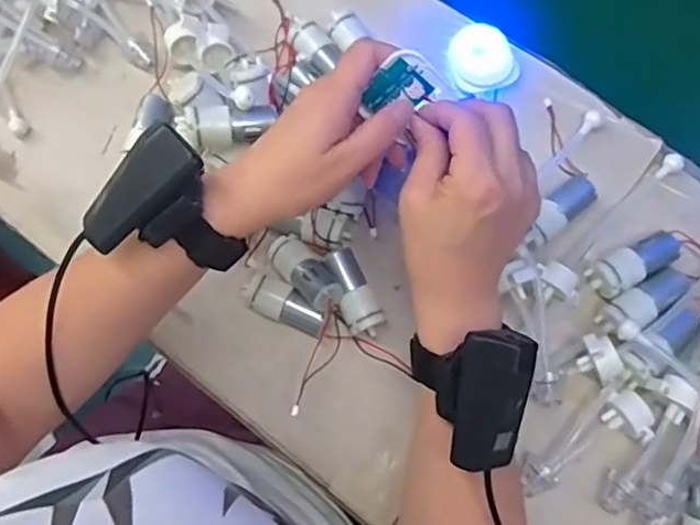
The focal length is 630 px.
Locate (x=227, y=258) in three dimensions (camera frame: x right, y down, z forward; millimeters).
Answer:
(-72, -2, 372)

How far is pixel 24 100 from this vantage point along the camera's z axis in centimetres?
50.8

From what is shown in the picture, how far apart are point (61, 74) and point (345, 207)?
26.3 centimetres

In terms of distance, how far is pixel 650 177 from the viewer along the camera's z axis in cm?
45.3

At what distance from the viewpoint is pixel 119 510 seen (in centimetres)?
24.6

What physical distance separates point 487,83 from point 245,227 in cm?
24.0

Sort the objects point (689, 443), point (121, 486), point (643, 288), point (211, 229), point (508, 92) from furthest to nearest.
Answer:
point (508, 92), point (643, 288), point (689, 443), point (211, 229), point (121, 486)

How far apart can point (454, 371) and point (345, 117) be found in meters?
0.148

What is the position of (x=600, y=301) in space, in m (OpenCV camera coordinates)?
(0.174, 0.027, 0.434)

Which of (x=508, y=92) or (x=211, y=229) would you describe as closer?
(x=211, y=229)

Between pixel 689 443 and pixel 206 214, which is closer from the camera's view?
pixel 206 214

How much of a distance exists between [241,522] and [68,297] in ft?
0.519

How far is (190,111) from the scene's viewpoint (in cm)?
40.2

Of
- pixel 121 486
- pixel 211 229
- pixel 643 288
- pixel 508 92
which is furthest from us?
pixel 508 92

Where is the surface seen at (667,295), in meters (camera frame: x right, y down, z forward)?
(0.213, 0.022, 0.419)

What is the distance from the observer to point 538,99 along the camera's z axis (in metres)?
0.478

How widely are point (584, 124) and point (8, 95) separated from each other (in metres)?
0.449

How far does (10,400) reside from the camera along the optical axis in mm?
354

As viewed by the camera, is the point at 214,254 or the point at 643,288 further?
the point at 643,288

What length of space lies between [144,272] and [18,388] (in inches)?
3.74

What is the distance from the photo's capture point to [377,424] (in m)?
0.429

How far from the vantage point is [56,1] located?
489mm

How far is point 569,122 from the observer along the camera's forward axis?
472 millimetres
